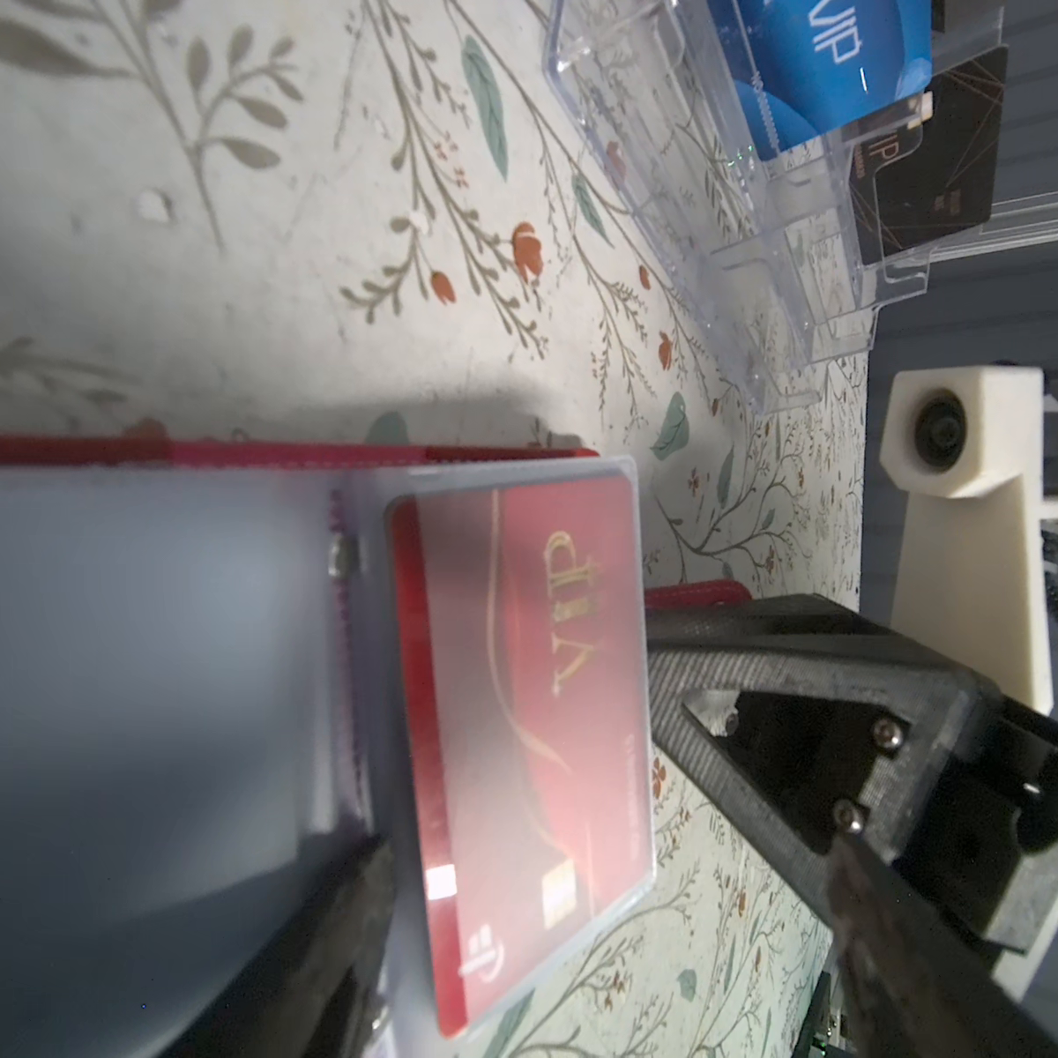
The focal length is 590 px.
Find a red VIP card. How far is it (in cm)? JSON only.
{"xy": [514, 563], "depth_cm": 10.6}
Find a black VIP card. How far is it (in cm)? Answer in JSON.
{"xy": [920, 196], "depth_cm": 24.4}
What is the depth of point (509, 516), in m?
0.104
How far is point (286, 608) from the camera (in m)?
0.084
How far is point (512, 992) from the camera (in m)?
0.107
